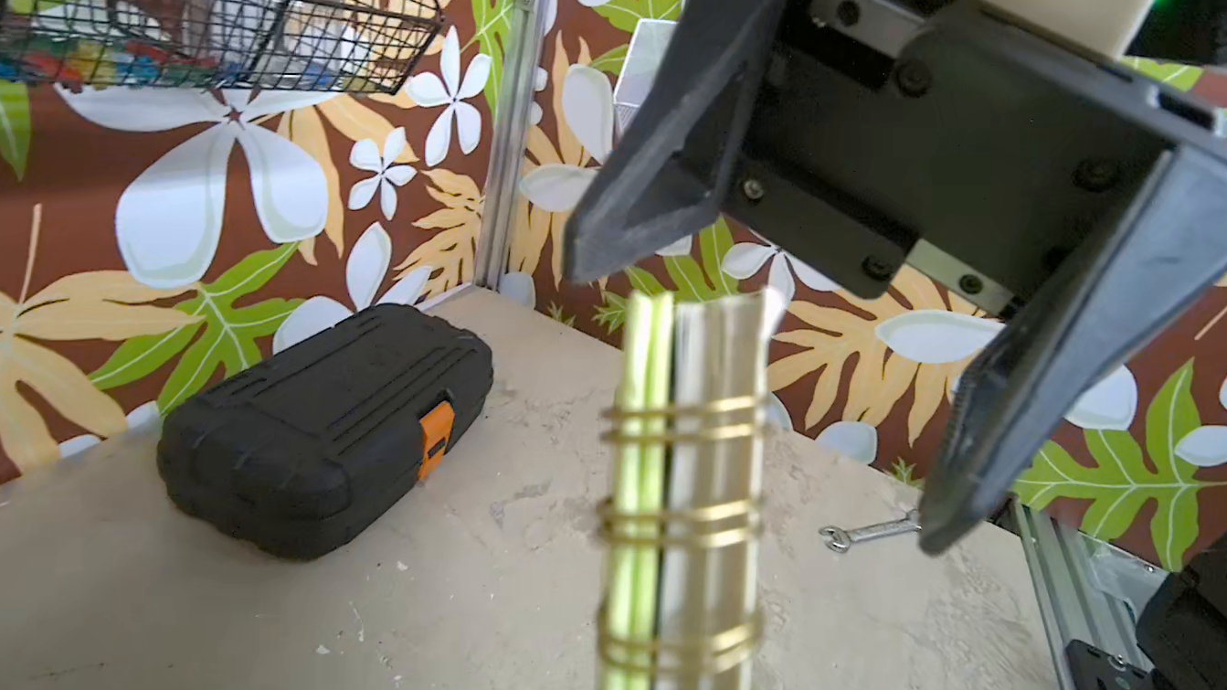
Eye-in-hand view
Width of the black ribbed case @ 322,432 please. I need it in cm.

Close to 14 cm.

